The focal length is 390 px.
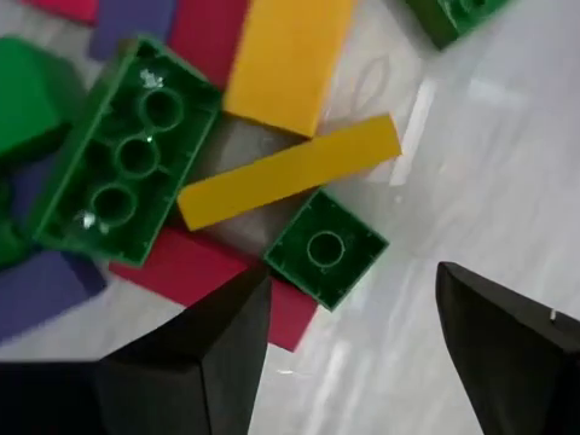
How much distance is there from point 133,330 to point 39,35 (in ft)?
0.39

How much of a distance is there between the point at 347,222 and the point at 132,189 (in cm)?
7.1

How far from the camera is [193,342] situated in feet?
0.21

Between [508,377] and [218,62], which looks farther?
[218,62]

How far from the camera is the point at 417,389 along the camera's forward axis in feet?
0.55

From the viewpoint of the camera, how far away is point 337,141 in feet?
0.42

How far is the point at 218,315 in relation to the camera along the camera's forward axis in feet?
0.24

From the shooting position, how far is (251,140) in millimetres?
154

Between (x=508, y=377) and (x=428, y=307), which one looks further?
(x=428, y=307)

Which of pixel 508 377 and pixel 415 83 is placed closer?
pixel 508 377

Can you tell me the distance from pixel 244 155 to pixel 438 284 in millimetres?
88

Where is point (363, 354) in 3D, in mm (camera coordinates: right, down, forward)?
(31, 58, 166)

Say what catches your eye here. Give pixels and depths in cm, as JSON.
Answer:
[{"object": "small green block", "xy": [324, 249], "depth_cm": 14.0}, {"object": "yellow bar", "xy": [288, 172], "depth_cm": 13.0}]

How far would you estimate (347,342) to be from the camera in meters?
0.17

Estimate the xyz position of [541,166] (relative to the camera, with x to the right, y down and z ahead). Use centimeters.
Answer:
(10.3, -2.1, 15.5)

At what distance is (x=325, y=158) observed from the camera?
0.13 metres

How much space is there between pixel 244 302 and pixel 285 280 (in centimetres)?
6.7

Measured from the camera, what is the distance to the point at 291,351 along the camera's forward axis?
0.15m
